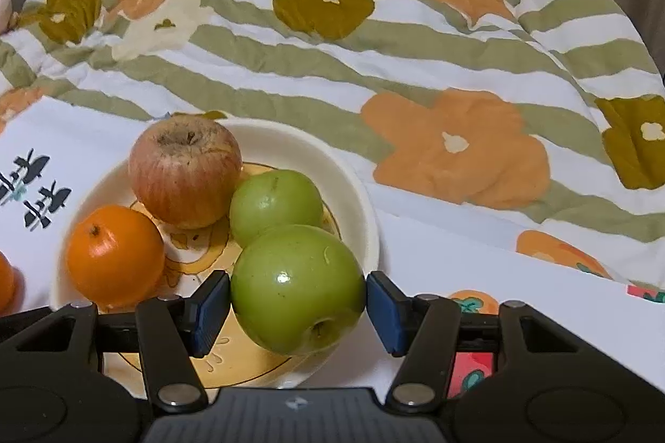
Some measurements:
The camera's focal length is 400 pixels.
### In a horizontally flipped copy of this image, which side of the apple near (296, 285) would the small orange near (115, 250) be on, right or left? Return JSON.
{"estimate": "right"}

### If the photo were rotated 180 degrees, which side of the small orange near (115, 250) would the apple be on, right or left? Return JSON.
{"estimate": "left"}

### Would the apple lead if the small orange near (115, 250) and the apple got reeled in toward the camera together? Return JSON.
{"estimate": "yes"}

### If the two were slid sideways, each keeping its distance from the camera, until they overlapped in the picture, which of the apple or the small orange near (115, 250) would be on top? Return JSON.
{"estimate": "the apple"}

